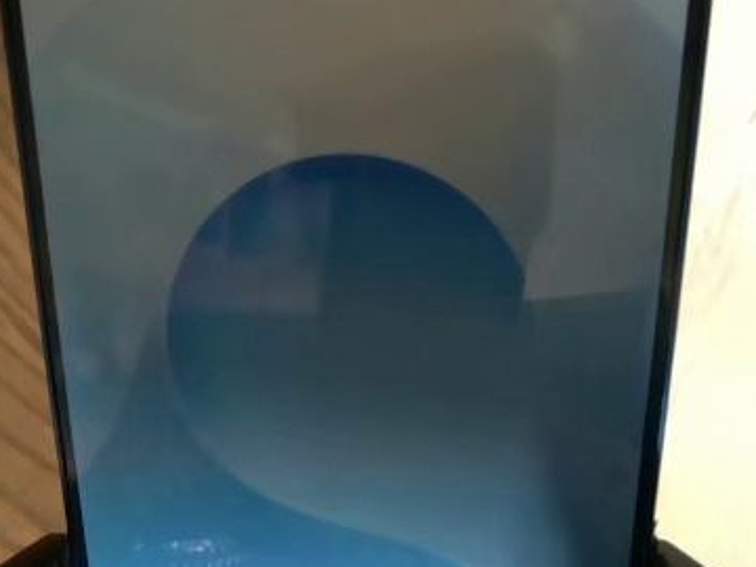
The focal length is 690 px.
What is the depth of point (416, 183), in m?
0.08
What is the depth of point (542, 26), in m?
0.07
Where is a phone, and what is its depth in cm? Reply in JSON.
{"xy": [355, 148], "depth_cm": 7.6}
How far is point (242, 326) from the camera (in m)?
0.08
